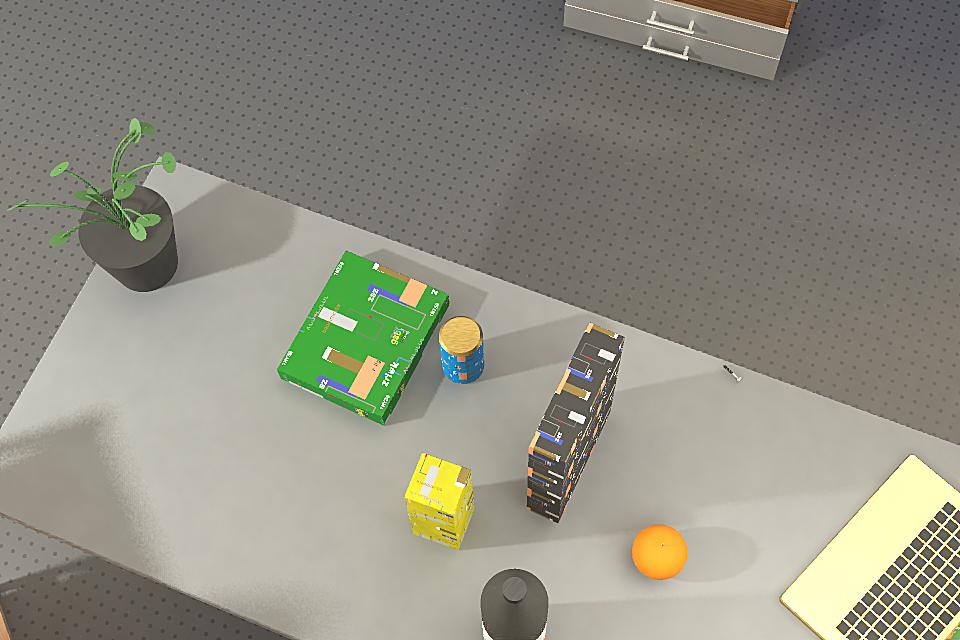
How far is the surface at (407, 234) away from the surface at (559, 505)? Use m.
Best guess: 1.16 metres.

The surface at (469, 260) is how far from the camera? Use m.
Around 2.92 metres.

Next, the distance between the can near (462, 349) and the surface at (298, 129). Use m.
Somewhere around 1.24 metres.

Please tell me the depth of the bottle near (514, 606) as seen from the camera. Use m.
It's about 1.67 metres away.

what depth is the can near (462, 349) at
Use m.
Roughly 1.99 metres.

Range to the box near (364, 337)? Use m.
2.09 metres.

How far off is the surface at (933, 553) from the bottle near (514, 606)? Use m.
About 0.68 metres.

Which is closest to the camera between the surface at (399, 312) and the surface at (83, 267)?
The nearer one is the surface at (399, 312).

